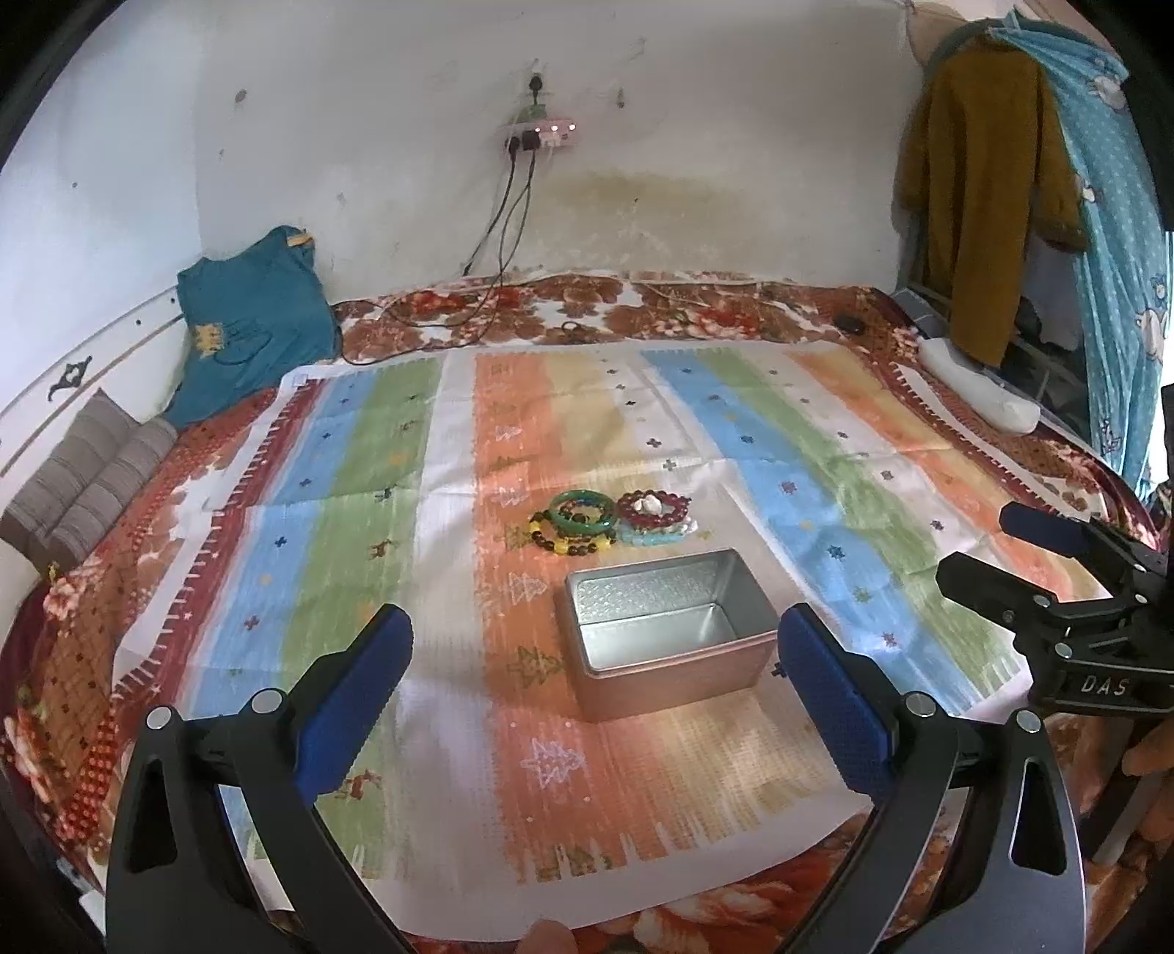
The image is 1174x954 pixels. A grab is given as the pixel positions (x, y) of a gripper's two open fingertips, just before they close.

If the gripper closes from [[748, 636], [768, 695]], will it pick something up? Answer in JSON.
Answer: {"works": false, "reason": "finger_hits_object"}

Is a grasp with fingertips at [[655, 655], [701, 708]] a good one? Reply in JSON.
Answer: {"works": true}

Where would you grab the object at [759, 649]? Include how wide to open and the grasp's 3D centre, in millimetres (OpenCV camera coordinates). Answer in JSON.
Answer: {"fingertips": [[679, 649], [695, 710]], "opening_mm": 52, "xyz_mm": [64, 134, 286]}

